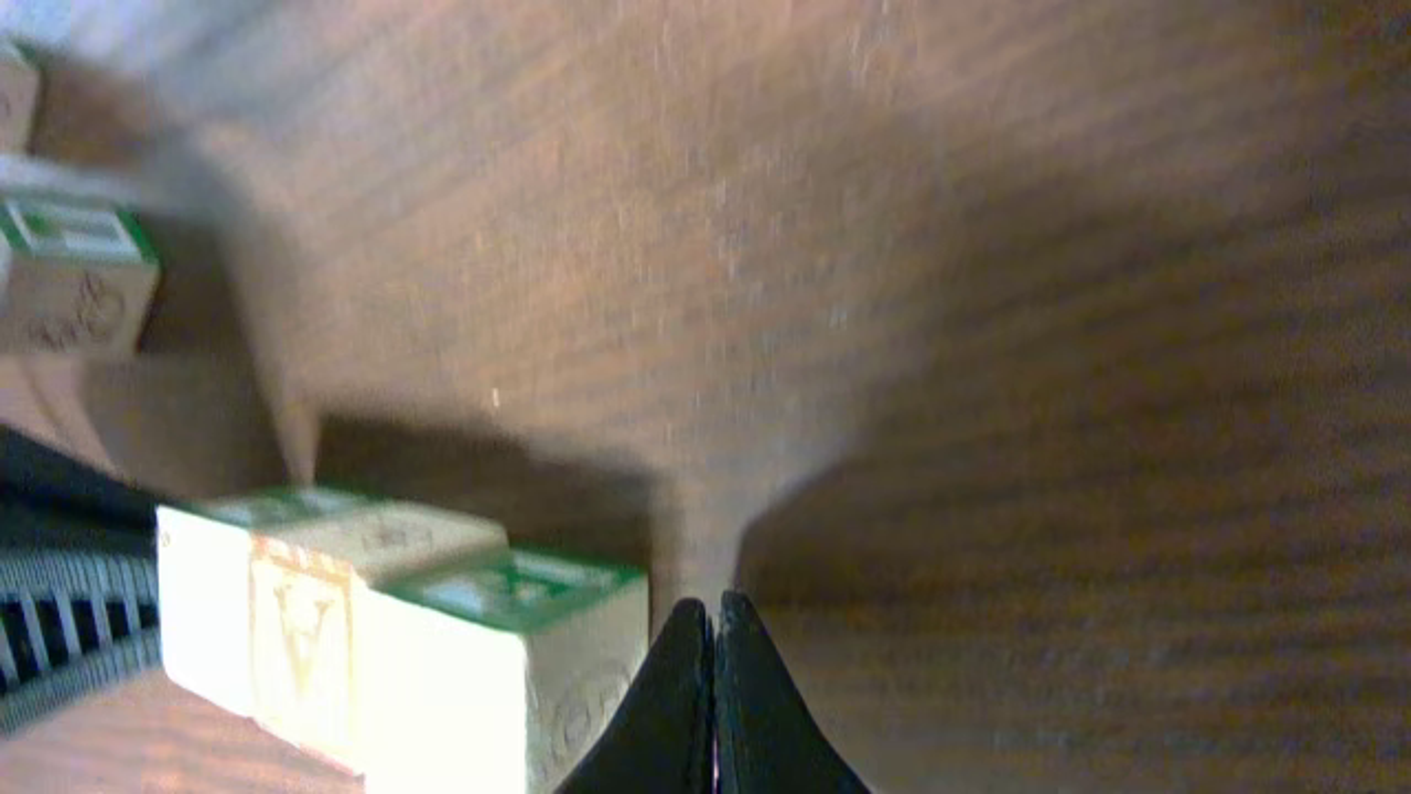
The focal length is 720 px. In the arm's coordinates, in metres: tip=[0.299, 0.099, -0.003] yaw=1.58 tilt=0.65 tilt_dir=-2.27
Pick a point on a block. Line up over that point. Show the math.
Block: pixel (80, 272)
Where the gripper would land: (731, 634)
Gap right in the picture ≈ -0.168 m
Gap up in the picture ≈ 0.063 m
Picture right, in the arm's axes = (cos(yaw), sin(yaw)) = (cos(1.58), sin(1.58)) = (-0.009, 1.000)
Picture up, in the arm's axes = (-sin(yaw), cos(yaw)) = (-1.000, -0.009)
Move = gap right · picture right + gap up · picture up = -0.168 · (-0.009, 1.000) + 0.063 · (-1.000, -0.009) = (-0.061, -0.169) m
Target = tip + move = (0.299, 0.099) + (-0.061, -0.169) = (0.238, -0.070) m
Distance to move = √((-0.061)² + (-0.169)²) = 0.180 m
Already lined up (within 0.02 m)? 0.180 ≥ 0.02, so no
